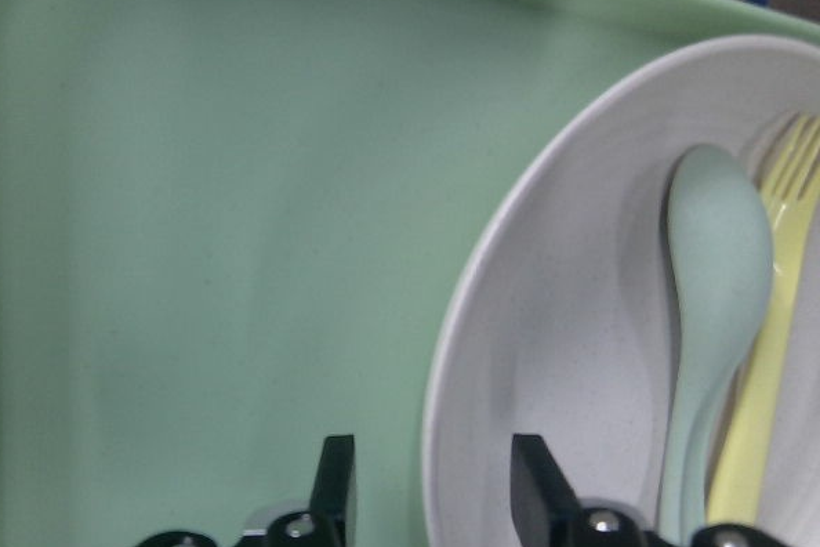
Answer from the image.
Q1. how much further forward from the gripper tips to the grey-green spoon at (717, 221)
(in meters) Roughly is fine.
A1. 0.04 m

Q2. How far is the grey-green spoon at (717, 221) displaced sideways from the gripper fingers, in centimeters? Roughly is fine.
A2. right: 8 cm

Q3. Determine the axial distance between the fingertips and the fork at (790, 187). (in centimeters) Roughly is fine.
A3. 6 cm

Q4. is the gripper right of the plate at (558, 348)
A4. no

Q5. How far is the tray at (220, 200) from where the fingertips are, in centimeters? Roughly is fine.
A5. 8 cm

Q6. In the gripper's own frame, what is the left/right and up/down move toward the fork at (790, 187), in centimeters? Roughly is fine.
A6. right: 11 cm, up: 7 cm

